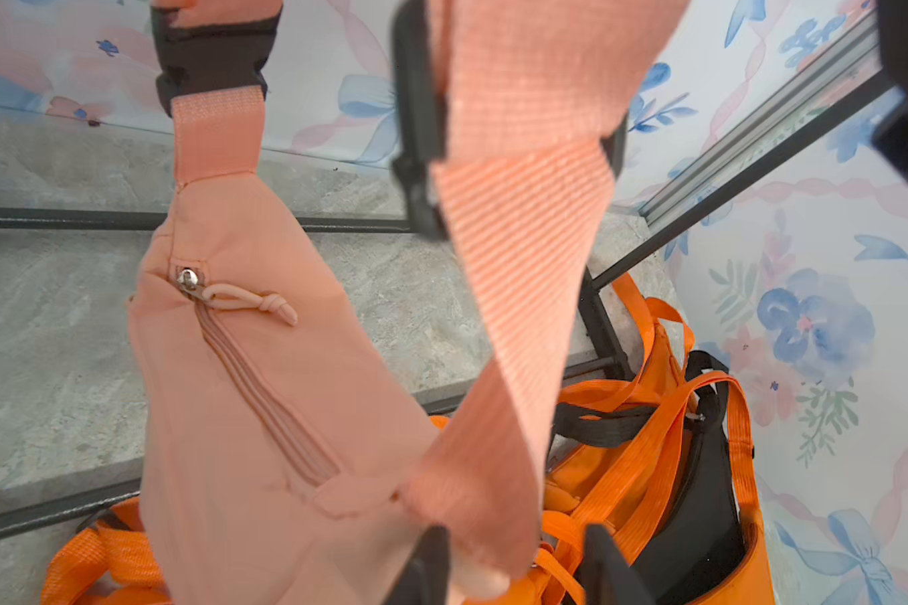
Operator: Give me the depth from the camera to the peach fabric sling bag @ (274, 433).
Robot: 0.15 m
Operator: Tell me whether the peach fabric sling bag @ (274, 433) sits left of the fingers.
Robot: yes
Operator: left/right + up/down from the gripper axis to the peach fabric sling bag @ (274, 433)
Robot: 0.08 m left and 0.02 m down
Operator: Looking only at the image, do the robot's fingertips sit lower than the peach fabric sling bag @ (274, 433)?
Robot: yes
